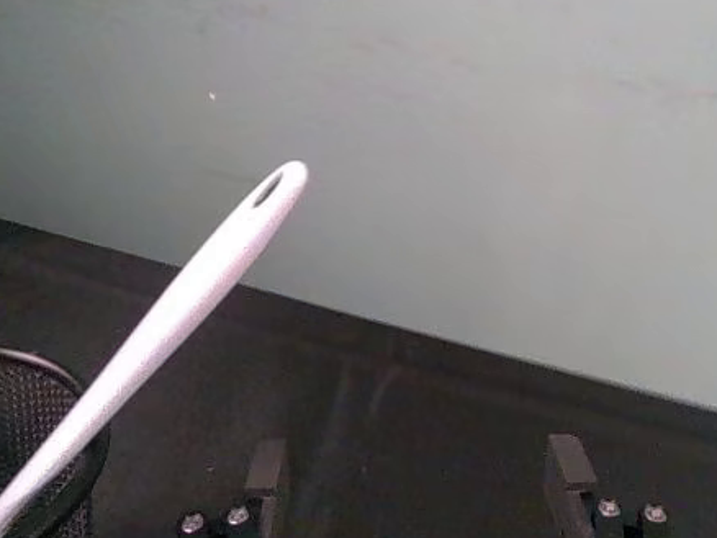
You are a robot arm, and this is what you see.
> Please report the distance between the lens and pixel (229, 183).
Roughly 75.4 centimeters.
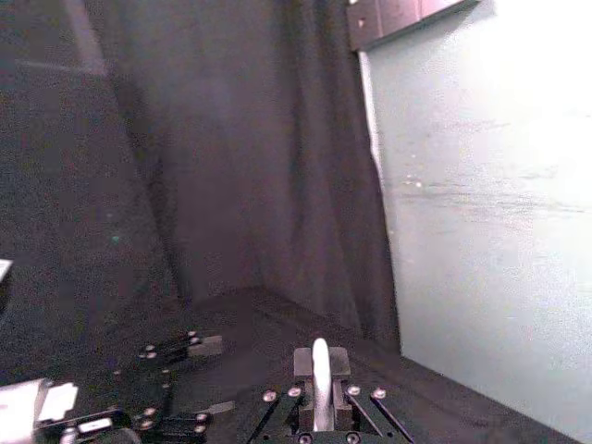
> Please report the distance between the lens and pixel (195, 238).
Roughly 77.4 centimeters.
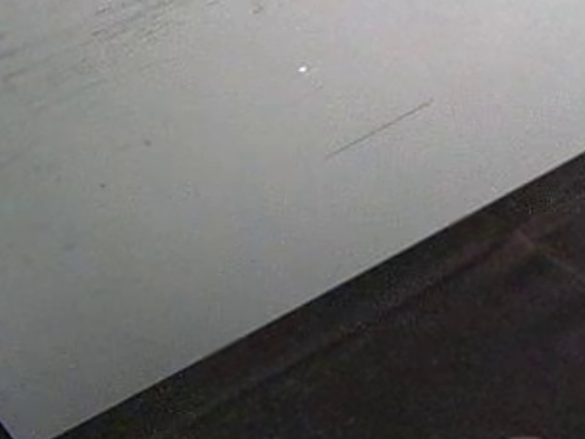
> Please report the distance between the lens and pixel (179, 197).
Roughly 71.6 centimeters.
